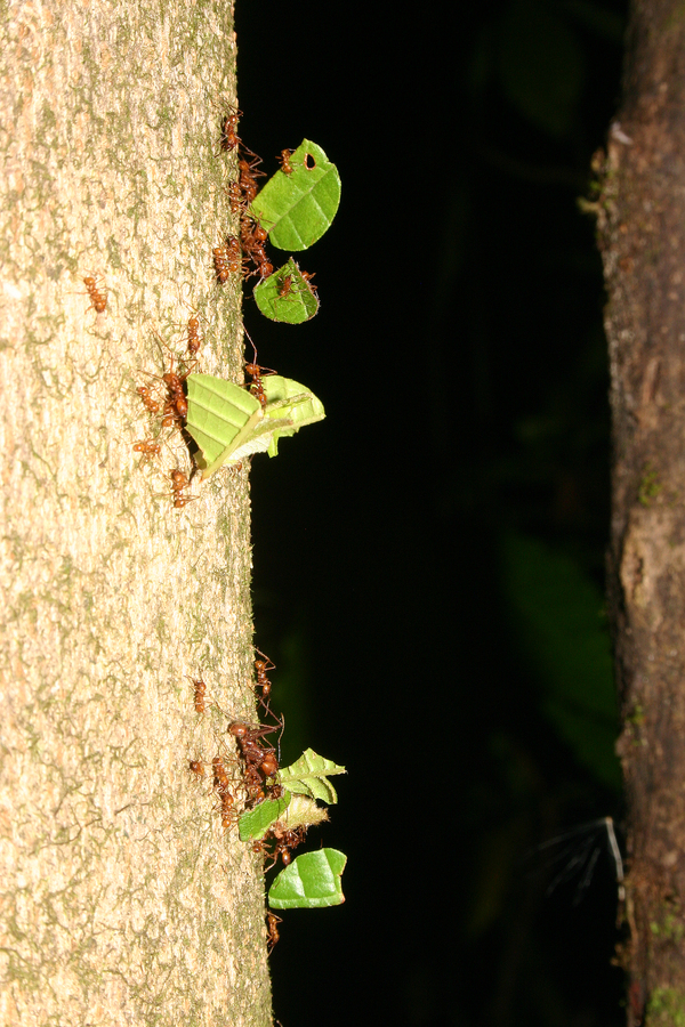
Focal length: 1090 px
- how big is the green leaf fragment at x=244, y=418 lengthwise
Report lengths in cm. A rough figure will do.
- Around 2cm, longest side.
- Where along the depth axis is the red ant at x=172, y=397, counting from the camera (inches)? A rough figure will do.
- It's roughly 6in from the lens.
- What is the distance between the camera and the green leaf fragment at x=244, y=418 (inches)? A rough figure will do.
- 6in or so.
